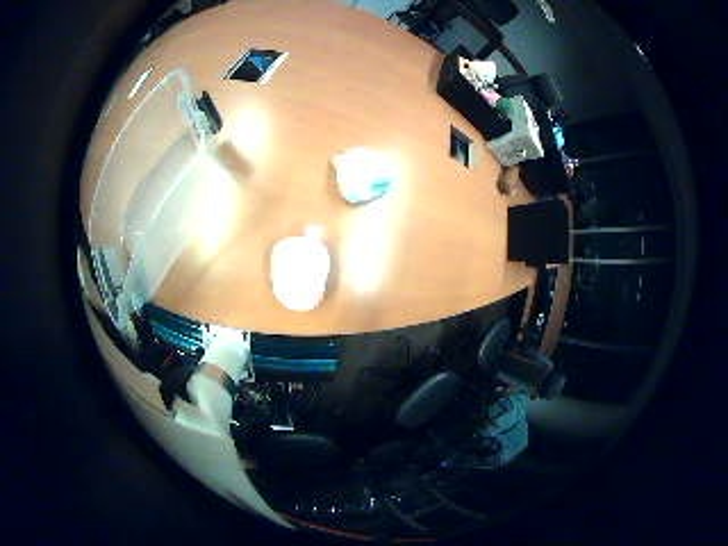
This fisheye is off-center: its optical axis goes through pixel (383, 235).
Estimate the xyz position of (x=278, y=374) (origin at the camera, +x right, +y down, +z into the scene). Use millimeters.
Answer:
(-295, 387, 326)

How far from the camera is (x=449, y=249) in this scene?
0.54 meters

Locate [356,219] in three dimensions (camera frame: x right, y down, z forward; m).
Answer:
(-0.072, -0.033, 0.403)

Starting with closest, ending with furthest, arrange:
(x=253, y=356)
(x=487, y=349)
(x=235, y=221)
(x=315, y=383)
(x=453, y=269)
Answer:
1. (x=235, y=221)
2. (x=253, y=356)
3. (x=315, y=383)
4. (x=453, y=269)
5. (x=487, y=349)

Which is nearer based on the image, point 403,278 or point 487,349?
point 403,278

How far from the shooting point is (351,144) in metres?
0.40

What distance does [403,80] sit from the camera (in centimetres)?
48.4

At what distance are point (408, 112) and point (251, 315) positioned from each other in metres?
0.71

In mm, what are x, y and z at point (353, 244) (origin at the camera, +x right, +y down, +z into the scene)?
(-77, 26, 399)

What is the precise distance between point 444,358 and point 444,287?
1654 mm

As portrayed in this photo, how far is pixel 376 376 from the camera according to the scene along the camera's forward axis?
1.21m

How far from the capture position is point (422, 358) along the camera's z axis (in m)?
1.45

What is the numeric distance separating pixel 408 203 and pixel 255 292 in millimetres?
437

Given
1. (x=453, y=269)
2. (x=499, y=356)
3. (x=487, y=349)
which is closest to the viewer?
(x=453, y=269)

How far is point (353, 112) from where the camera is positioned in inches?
15.78

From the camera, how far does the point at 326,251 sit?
14.56 inches

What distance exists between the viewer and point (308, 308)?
27.9 cm

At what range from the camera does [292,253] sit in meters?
0.26

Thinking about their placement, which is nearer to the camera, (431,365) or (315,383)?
(315,383)

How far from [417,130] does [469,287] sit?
1.933 ft

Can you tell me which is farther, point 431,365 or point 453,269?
point 431,365

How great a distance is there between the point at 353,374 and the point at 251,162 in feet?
5.10

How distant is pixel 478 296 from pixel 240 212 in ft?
2.69
